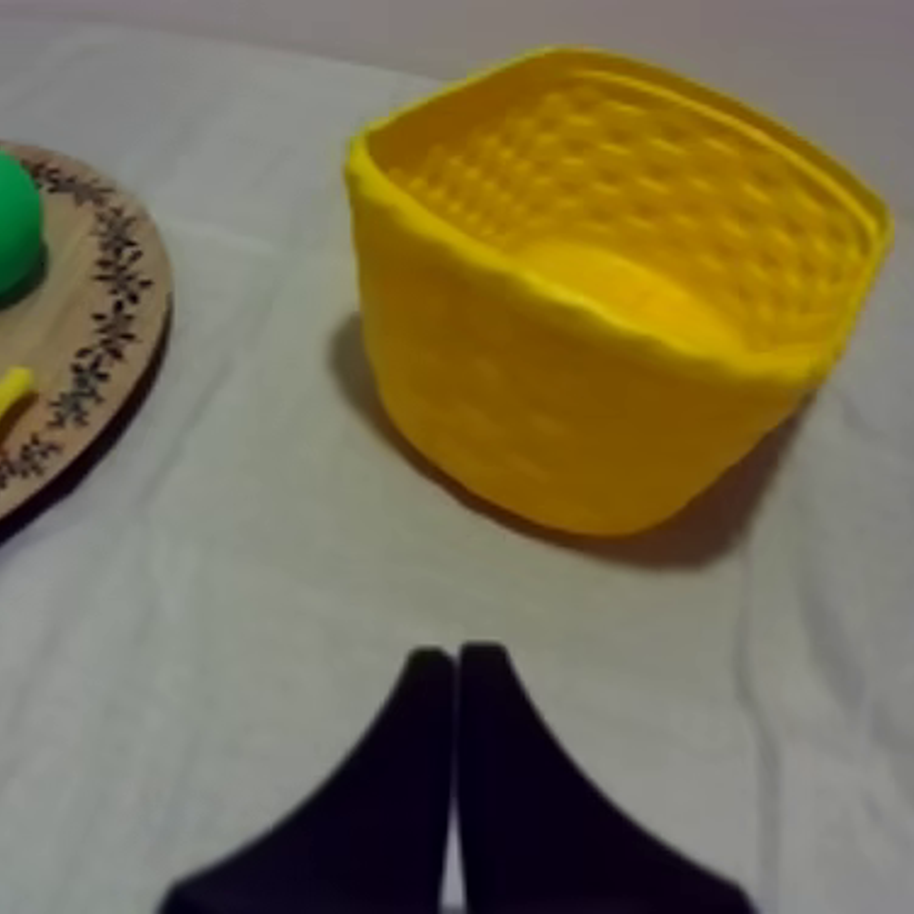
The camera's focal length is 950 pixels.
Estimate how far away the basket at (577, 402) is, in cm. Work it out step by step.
Real span ≈ 16.1 cm
Edges: (346, 169), (803, 398)
Span in pixels = √((803 − 346)² + (398 − 169)²) = 511 px
Depth = focal length × real span / span in pixels = 950 × 16.1 / 511 = 29.9 cm
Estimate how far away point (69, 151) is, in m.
0.454
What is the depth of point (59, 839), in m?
0.227
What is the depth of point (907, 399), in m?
0.459
